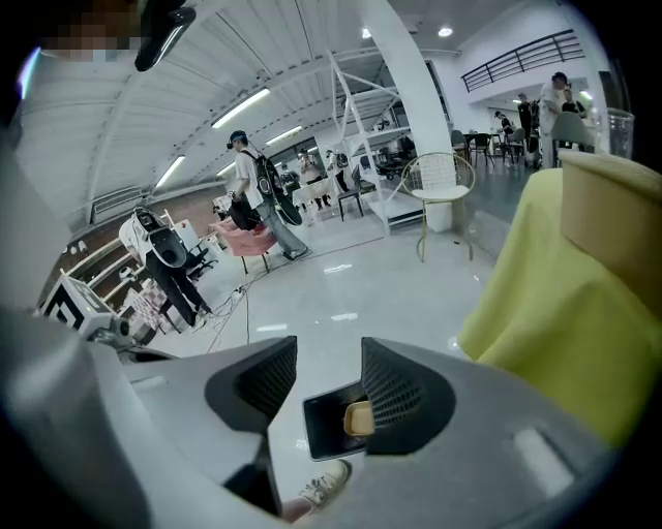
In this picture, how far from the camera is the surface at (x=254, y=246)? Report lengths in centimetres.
The estimated depth of the surface at (x=254, y=246) from the camera is 187.8 centimetres.
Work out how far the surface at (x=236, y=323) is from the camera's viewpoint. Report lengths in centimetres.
In camera coordinates, the surface at (x=236, y=323) has a depth of 126.4 centimetres.
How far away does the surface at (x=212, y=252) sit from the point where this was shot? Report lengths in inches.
Looking through the camera, the surface at (x=212, y=252) is about 165.4 inches away.
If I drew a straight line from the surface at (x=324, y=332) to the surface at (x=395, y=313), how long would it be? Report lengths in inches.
A string stretched from the surface at (x=324, y=332) to the surface at (x=395, y=313) would measure 17.2 inches.
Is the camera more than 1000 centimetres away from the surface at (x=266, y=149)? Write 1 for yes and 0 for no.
0
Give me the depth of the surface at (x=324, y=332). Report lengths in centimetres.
The depth of the surface at (x=324, y=332) is 90.2 centimetres.
